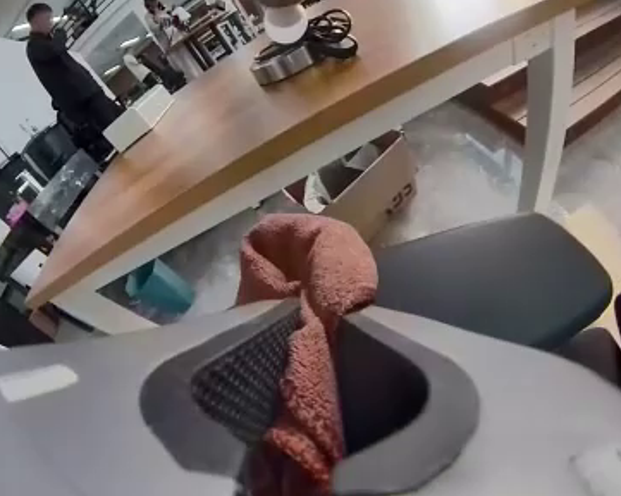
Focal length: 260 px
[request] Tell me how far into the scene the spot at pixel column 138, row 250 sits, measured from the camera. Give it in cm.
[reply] Estimated at 30.5 cm.
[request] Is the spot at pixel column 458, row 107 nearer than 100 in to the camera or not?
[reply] yes
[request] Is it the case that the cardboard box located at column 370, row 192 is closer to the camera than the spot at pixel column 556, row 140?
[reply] no
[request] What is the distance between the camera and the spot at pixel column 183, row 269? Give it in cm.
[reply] Around 149.5 cm.
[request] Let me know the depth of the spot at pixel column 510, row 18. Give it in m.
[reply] I'd estimate 0.151 m.
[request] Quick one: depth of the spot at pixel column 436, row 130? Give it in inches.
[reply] Estimated at 43.6 in.
